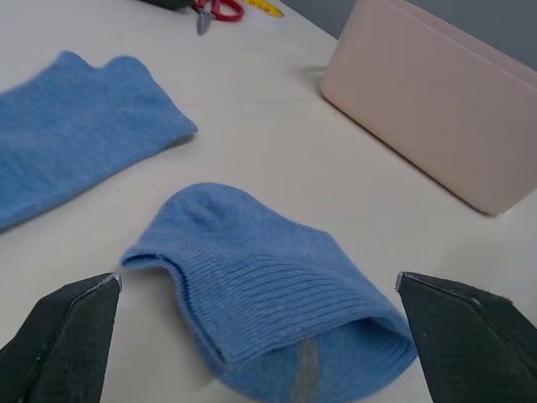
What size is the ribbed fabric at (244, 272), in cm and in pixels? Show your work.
Actual size: about 12.3 cm
Endpoints: (175, 195), (356, 398)
Apparent size = sqrt((356 - 175)^2 + (398 - 195)^2) = 272 px
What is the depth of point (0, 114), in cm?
20.5
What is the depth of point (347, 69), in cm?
39.0
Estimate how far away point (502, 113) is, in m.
0.32
